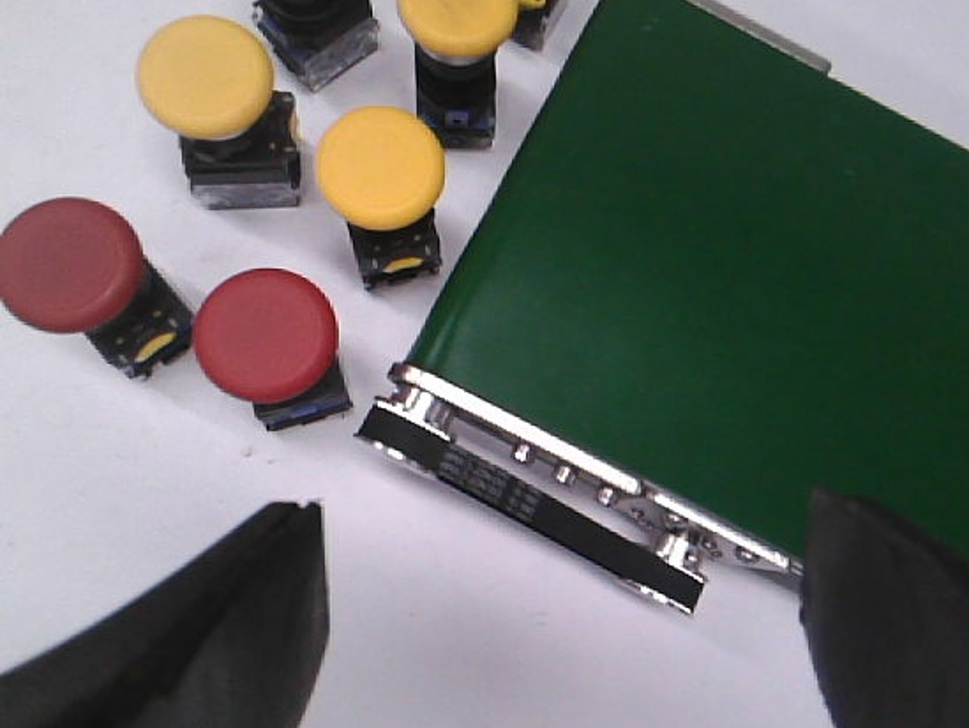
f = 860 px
Question: If the red button at (265,333) and the round yellow button at (461,15) traded places, would the red button at (265,333) then be on the left or right of the round yellow button at (461,15) in the photo?
Answer: right

Question: Starting above the round yellow button at (461,15), does the gripper need to move right in the image to reach the red button at (265,333)?
Answer: no

